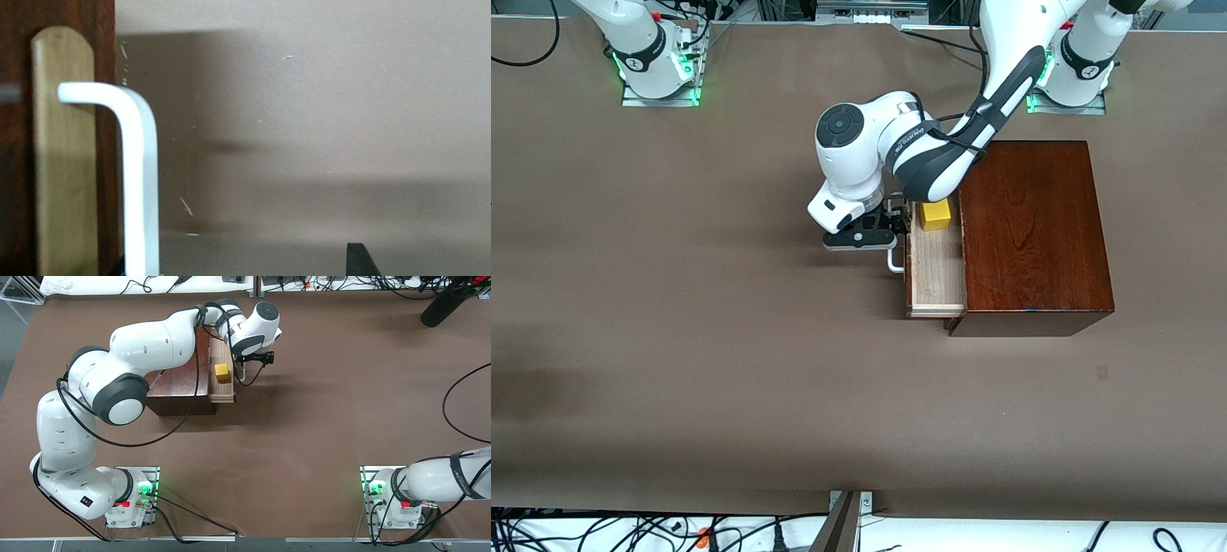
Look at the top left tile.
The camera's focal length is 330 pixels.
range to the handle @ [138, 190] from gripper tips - 7.4 centimeters
